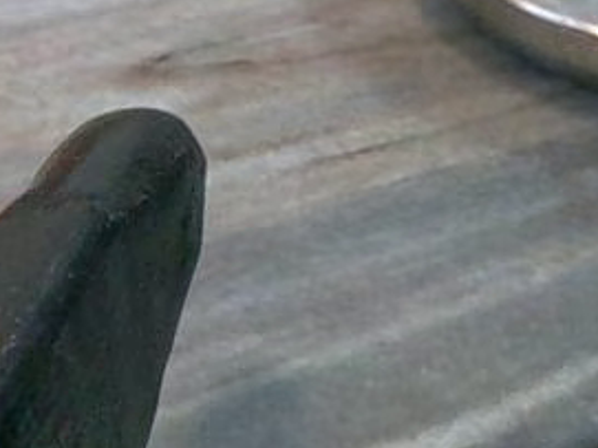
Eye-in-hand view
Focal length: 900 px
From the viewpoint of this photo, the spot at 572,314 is 0.16 metres away.
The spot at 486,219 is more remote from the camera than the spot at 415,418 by 0.03 metres.
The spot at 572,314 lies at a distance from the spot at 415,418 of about 0.04 metres.
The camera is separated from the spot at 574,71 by 0.21 metres.
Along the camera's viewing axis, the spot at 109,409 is 0.08 metres out.
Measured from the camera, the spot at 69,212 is 0.08 metres away.
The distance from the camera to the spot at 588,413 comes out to 0.15 metres.
